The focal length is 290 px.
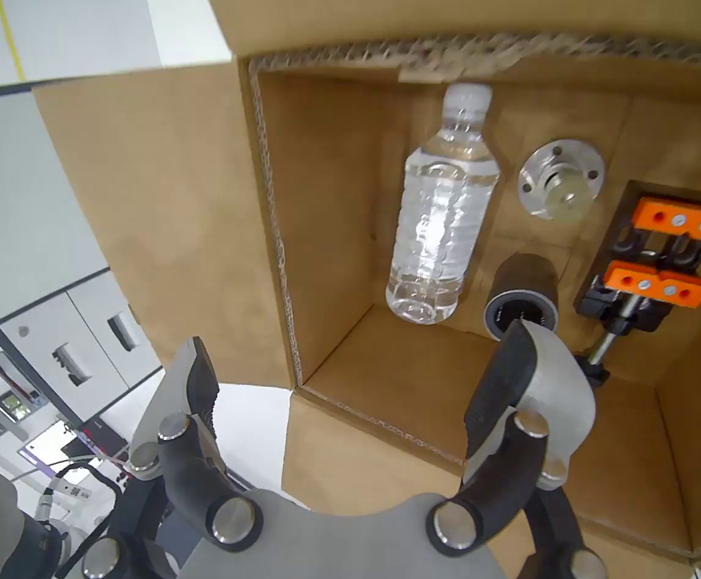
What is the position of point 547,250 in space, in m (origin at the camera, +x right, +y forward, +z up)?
(0.171, 0.259, 0.032)

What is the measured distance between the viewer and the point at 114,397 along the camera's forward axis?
28.11 inches

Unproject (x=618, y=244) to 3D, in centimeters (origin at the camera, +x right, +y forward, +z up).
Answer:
(19.3, 21.0, 3.1)

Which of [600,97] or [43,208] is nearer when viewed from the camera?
[600,97]

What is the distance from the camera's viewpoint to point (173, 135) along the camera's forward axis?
0.165 meters

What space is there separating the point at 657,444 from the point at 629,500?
6.4cm

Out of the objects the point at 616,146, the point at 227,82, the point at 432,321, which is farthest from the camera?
the point at 432,321

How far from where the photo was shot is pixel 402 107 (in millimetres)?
265

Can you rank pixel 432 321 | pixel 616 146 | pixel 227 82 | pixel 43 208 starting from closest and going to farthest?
pixel 227 82 → pixel 616 146 → pixel 432 321 → pixel 43 208

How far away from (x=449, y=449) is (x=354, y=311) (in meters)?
0.163

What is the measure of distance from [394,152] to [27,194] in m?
0.638

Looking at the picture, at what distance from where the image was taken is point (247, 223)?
0.185 meters

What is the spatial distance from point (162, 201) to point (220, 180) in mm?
47

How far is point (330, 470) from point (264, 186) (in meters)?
0.234

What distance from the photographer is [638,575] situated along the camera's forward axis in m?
0.155

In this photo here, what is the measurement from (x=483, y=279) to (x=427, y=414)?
0.476 feet

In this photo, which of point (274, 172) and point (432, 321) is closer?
point (274, 172)

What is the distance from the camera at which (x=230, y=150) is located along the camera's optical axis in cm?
16.3

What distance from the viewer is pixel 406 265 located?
0.274 m

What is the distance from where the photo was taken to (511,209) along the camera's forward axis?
258 mm

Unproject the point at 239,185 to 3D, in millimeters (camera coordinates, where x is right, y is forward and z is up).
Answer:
(-65, 173, 58)

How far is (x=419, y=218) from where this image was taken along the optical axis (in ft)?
0.816

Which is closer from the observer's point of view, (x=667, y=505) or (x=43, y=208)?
(x=667, y=505)
